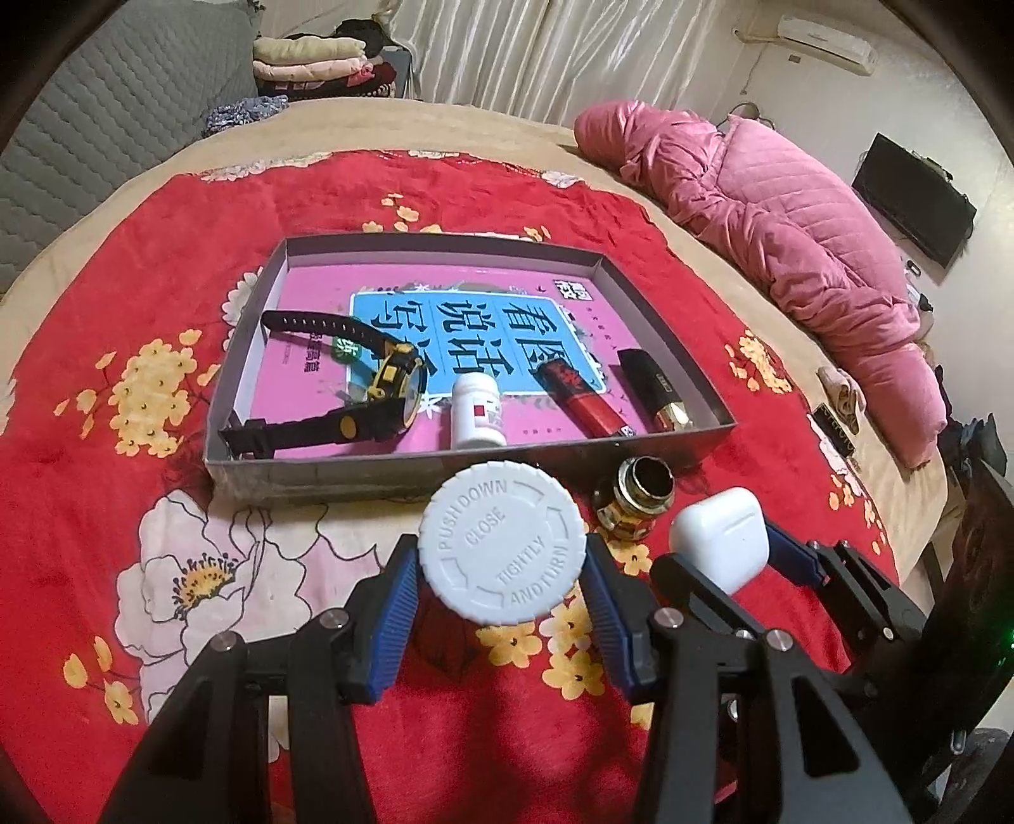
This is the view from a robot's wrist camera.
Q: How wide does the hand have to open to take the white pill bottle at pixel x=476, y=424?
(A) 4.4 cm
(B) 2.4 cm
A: (B) 2.4 cm
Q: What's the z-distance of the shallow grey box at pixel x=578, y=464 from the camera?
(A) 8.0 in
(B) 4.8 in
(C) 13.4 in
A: (A) 8.0 in
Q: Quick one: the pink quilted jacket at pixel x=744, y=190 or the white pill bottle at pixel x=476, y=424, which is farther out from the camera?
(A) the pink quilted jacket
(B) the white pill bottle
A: (A) the pink quilted jacket
